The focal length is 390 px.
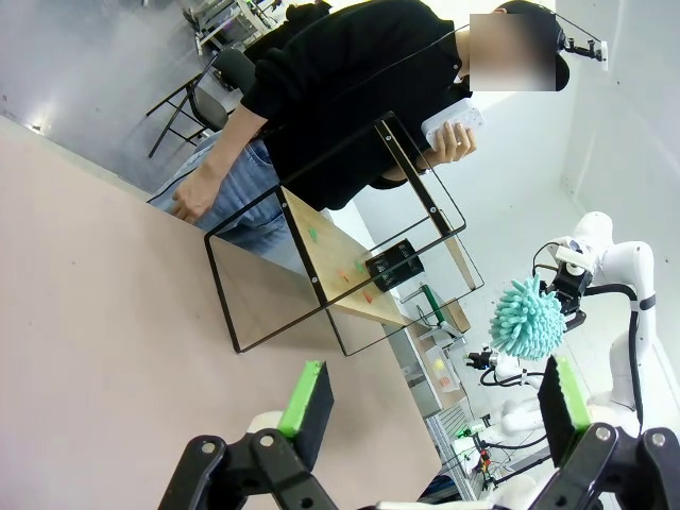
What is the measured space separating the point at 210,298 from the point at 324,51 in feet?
1.725

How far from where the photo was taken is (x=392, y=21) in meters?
0.656

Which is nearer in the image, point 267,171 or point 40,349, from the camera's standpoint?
point 40,349

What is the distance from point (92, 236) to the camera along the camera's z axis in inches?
18.12

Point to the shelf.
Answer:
(320,256)

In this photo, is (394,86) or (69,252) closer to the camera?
(69,252)

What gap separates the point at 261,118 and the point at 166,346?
1.486 feet

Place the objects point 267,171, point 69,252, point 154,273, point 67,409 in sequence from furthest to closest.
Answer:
point 267,171 → point 154,273 → point 69,252 → point 67,409

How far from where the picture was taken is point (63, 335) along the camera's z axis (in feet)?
1.086

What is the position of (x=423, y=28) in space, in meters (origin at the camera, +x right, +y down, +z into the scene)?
(0.170, -0.472, 0.670)

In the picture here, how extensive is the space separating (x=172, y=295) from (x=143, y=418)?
244 mm

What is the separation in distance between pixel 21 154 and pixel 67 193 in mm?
94

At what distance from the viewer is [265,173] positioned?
0.814 metres

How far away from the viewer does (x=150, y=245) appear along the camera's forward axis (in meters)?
0.598

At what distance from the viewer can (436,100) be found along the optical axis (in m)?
0.748

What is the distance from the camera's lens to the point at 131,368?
1.349 feet

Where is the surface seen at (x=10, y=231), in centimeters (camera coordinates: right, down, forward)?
(-36.2, -3.2, 31.0)

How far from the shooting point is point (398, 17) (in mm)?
656
